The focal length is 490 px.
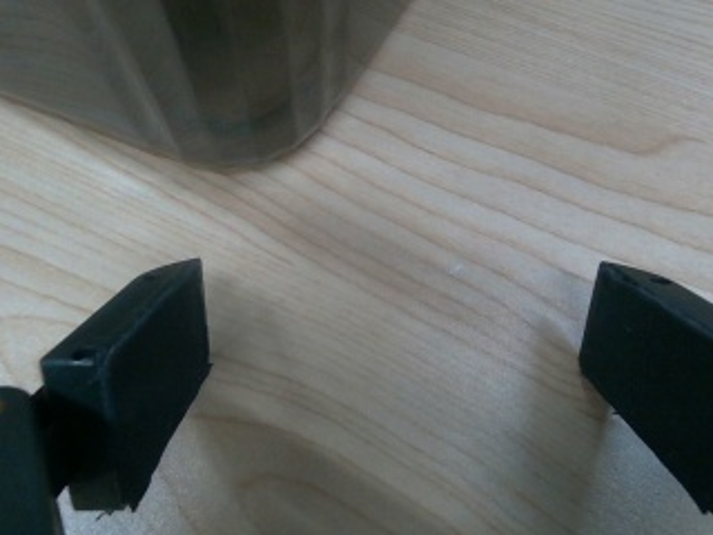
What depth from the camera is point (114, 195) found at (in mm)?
120

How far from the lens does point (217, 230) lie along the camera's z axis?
11.6cm

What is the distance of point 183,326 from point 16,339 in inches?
1.98

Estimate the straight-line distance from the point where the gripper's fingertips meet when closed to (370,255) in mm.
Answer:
12

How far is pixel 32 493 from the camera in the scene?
0.146ft

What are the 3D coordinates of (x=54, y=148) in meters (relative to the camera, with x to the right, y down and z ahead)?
(-0.081, -0.032, 0.128)

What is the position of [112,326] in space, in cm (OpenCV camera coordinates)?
(-3.3, 0.8, 6.4)

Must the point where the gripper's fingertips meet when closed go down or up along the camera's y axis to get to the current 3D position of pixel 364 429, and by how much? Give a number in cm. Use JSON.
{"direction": "down", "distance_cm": 2.3}

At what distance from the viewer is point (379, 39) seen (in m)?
0.147

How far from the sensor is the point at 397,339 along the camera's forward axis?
0.339 feet

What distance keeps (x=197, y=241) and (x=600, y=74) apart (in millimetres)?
124

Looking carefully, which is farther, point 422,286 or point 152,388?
point 422,286

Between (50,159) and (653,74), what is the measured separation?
0.172 m

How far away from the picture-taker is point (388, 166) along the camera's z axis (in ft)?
0.412

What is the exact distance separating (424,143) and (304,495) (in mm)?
90

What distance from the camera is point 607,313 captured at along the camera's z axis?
0.084 metres

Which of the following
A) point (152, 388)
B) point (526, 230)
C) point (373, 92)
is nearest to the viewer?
point (152, 388)

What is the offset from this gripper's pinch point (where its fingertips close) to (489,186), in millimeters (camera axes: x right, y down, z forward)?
(27, -29, 10)

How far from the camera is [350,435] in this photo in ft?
0.308

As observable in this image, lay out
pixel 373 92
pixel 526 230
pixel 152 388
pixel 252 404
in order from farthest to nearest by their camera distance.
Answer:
pixel 373 92, pixel 526 230, pixel 252 404, pixel 152 388

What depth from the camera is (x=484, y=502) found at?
8.9cm

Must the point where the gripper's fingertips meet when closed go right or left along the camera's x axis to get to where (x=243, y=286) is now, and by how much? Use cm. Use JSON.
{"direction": "left", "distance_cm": 3.2}

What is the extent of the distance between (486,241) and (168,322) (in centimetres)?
7.4

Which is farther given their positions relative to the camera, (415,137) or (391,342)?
(415,137)

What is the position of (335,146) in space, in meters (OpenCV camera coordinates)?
(-0.006, -0.032, 0.129)
